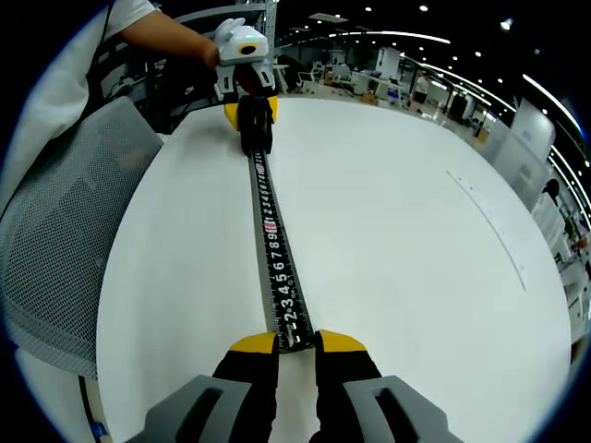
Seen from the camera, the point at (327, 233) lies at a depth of 18 centimeters.
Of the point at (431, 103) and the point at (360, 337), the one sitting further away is the point at (431, 103).
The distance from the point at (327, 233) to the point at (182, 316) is 15 centimeters.
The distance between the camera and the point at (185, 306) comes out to 13 centimeters.
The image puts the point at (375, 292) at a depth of 15 centimeters.
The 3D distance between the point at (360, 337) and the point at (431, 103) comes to 626 centimeters.
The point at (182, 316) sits 13 centimeters from the camera.
